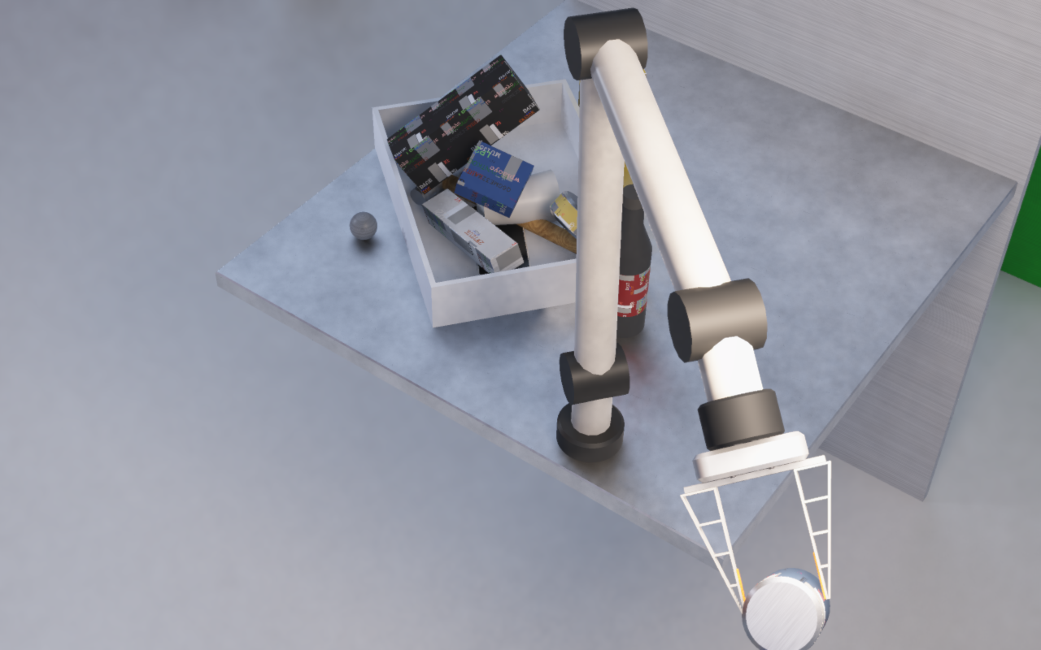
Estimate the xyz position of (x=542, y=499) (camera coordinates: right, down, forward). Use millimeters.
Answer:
(40, 322, 2841)

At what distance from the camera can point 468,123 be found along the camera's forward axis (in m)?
2.183

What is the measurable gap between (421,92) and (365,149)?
254mm

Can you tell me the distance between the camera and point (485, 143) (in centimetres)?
220.7

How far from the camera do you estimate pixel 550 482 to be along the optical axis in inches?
112.97

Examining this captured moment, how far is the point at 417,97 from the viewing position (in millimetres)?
3700

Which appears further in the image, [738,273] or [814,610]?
[738,273]

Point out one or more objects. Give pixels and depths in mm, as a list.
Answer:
- box (494, 179): 2148 mm

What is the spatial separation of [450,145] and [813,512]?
1082mm

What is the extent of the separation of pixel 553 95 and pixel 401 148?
290mm

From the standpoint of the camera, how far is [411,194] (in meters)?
2.245

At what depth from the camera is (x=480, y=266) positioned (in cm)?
214.7

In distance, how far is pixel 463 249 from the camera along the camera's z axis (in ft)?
7.038

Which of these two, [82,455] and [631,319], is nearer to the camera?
[631,319]

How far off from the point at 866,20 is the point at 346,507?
126.0cm

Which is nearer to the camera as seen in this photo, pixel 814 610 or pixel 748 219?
pixel 814 610

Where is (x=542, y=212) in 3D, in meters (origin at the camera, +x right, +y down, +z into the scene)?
(0.031, -0.160, 2.181)

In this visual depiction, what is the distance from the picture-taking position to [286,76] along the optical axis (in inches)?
147.60
